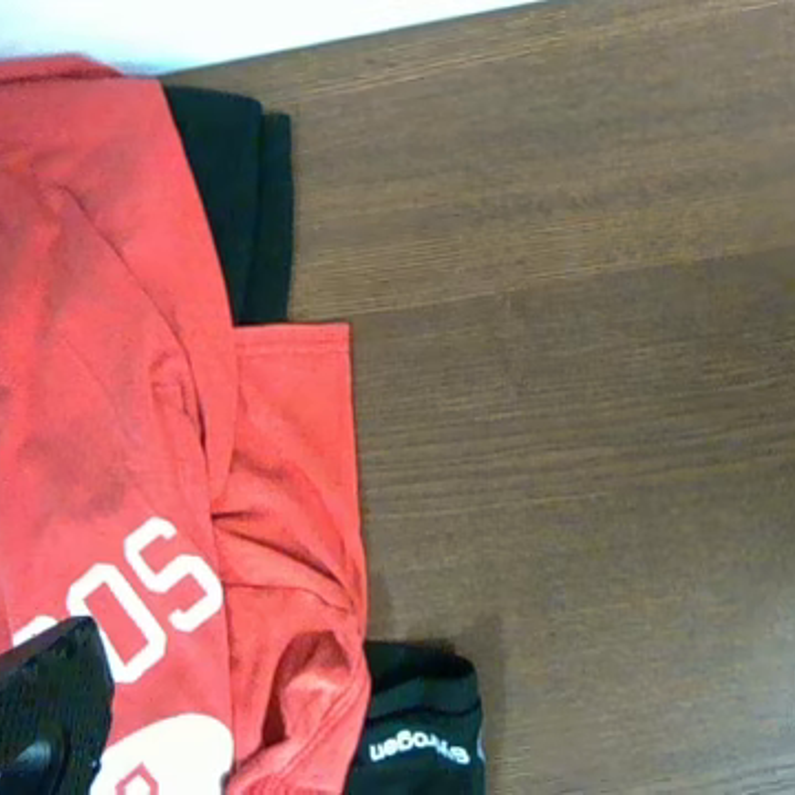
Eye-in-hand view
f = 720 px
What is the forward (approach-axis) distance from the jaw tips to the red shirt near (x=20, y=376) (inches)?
9.4
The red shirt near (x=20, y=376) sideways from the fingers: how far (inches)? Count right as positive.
-8.3
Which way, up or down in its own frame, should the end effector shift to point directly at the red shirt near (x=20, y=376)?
down
